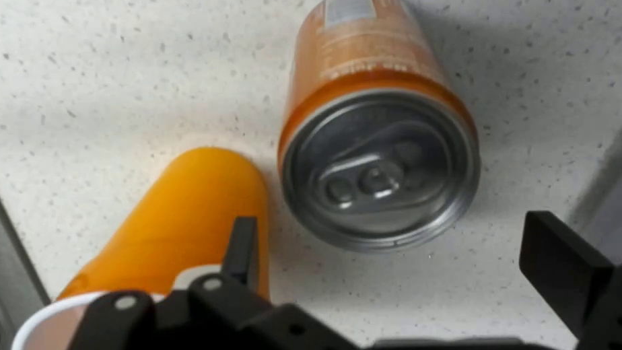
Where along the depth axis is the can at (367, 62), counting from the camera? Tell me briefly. 13 centimeters.
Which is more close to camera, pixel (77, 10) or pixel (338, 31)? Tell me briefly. Pixel (338, 31) is closer.
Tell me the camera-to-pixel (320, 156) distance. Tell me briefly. The camera is 13 centimeters from pixel (320, 156).
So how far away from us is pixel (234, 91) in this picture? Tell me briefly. Depth: 23 centimeters.
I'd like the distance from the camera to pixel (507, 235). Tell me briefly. 28 centimeters, roughly.
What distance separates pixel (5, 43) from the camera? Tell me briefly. Roughly 22 centimeters.
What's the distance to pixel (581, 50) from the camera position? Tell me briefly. 22 centimeters or so.
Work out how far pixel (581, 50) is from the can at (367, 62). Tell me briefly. Estimated: 14 centimeters.
